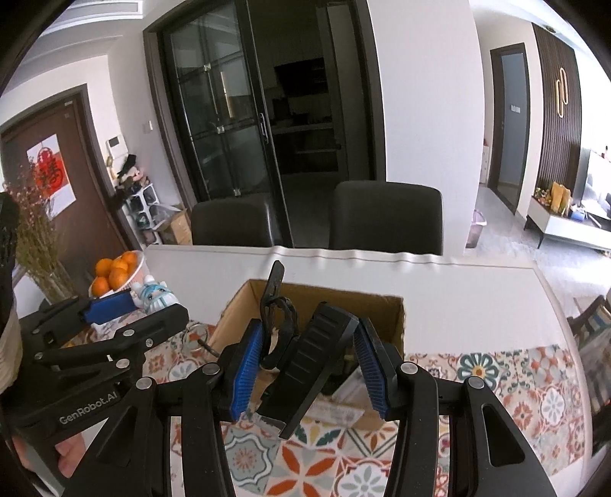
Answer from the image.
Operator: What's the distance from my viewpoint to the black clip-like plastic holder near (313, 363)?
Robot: Maybe 10 centimetres.
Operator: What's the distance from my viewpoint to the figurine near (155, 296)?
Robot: Maybe 13 centimetres.
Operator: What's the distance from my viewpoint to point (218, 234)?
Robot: Maybe 82 centimetres.
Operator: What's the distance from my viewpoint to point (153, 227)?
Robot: Maybe 173 centimetres.
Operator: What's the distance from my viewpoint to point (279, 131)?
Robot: Maybe 302 centimetres.
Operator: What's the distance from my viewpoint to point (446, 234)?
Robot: Maybe 141 centimetres.
